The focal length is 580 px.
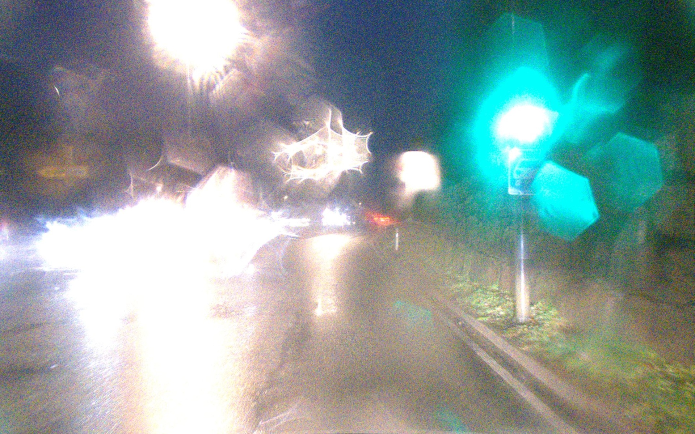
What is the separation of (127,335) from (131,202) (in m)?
10.5

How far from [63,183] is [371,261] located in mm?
11355

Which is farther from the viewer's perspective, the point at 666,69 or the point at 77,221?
the point at 77,221

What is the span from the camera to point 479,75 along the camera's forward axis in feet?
26.6

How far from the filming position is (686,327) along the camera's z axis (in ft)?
16.9

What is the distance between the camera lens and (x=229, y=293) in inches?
481

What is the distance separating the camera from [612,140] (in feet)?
23.2

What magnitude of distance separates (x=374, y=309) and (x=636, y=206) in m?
5.07

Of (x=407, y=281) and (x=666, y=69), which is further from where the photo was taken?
(x=407, y=281)

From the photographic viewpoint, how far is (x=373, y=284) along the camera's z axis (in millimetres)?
14635

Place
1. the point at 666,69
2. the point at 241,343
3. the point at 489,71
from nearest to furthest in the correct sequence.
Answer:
1. the point at 241,343
2. the point at 489,71
3. the point at 666,69

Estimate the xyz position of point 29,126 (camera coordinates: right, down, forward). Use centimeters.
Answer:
(-902, -233, 1631)

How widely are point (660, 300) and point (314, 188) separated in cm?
6378

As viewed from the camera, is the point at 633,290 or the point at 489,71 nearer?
the point at 633,290

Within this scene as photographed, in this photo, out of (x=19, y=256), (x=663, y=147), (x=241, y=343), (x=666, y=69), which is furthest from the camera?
(x=19, y=256)

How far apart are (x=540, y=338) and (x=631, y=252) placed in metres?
1.63

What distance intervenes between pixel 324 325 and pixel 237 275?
808 cm

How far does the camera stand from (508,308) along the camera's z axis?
8.26m

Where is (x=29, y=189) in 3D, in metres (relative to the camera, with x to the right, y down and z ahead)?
(-9.24, -0.66, 16.70)

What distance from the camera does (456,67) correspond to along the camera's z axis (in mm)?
8030

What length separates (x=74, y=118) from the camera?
16878 millimetres

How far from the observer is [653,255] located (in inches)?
230

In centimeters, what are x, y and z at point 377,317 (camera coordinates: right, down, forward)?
(40, 159, 938)
